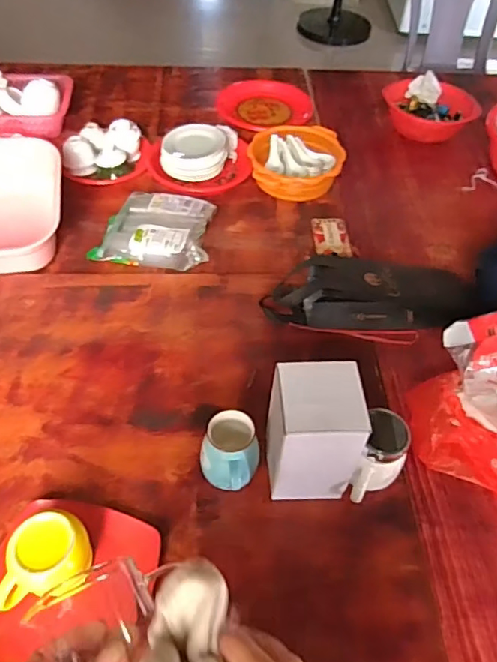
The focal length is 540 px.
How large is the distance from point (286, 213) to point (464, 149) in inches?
20.82

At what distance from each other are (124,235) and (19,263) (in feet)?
0.692

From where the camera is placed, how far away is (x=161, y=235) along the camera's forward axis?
3.485ft

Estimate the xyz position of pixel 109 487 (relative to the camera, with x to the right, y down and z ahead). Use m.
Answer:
(-0.203, 0.228, 0.793)

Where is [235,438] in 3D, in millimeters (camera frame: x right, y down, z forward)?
(-17, 145, 736)

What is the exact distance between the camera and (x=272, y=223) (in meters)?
1.201

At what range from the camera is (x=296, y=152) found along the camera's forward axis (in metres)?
1.270

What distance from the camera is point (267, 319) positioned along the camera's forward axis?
0.991m

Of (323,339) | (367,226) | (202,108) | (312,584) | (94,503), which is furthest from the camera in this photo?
(202,108)

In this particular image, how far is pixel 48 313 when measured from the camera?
100.2 cm

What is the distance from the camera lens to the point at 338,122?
1.475 meters

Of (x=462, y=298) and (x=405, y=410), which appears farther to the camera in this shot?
(x=462, y=298)

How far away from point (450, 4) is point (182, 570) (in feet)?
7.480

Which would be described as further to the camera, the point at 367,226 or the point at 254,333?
the point at 367,226

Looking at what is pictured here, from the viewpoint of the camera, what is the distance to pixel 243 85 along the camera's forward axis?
1557 mm

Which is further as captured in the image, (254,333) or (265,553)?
(254,333)

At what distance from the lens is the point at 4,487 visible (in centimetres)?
79.3

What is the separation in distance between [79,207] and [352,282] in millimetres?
646

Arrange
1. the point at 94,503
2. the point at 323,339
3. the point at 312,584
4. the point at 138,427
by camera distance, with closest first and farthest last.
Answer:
the point at 312,584, the point at 94,503, the point at 138,427, the point at 323,339

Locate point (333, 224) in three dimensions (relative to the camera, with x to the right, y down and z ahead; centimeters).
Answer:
(18.7, -23.4, 118.8)

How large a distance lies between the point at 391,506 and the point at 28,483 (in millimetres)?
528

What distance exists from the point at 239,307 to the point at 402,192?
516mm

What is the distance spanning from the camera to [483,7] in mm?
1995
